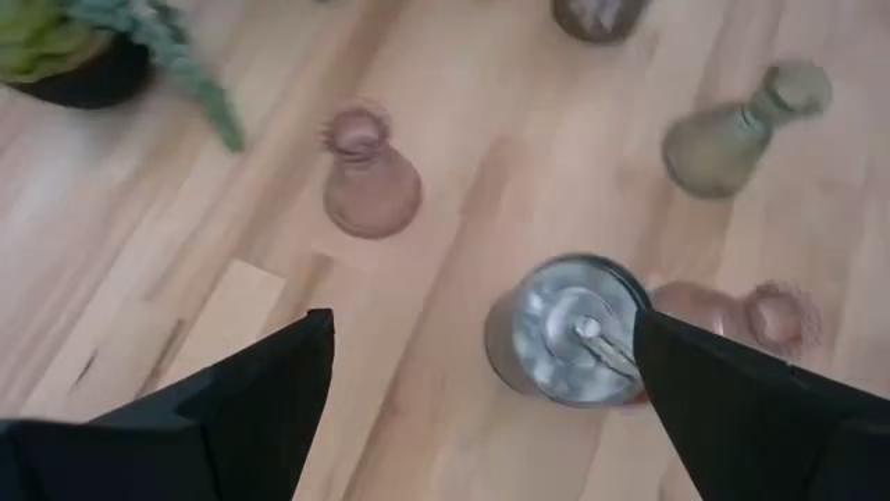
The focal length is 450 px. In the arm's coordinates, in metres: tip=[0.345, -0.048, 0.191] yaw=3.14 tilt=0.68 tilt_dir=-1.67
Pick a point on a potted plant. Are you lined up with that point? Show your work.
Potted plant: at (78, 43)
Going straight down, the gripper lands at: (442, 382)
Gap right in the image ≈ -0.229 m
Gap up in the image ≈ 0.195 m
Image right, in the arm's axes = (cos(yaw), sin(yaw)) = (cos(3.14), sin(3.14)) = (-1.000, 0.002)
Image up, in the arm's axes = (-sin(yaw), cos(yaw)) = (-0.002, -1.000)
Move = gap right * image right + gap up * image up = -0.229 * (-1.000, 0.002) + 0.195 * (-0.002, -1.000) = (0.229, -0.195) m
Target = tip + move = (0.345, -0.048) + (0.229, -0.195) = (0.574, -0.243) m
Length of the move = sqrt(0.229^2 + (-0.195)^2) = 0.301 m
Lined up (within 0.02 m)? 0.301 >= 0.02, so no
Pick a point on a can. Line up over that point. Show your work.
Can: at (561, 320)
Going straight down, the gripper lands at: (442, 382)
Gap right in the image ≈ 0.053 m
Gap up in the image ≈ 0.025 m
Image right, in the arm's axes = (cos(yaw), sin(yaw)) = (cos(3.14), sin(3.14)) = (-1.000, 0.002)
Image up, in the arm's axes = (-sin(yaw), cos(yaw)) = (-0.002, -1.000)
Move = gap right * image right + gap up * image up = 0.053 * (-1.000, 0.002) + 0.025 * (-0.002, -1.000) = (-0.053, -0.025) m
Target = tip + move = (0.345, -0.048) + (-0.053, -0.025) = (0.292, -0.073) m
Length of the move = sqrt((-0.053)^2 + (-0.025)^2) = 0.059 m
Already lined up (within 0.02 m)? 0.059 >= 0.02, so no
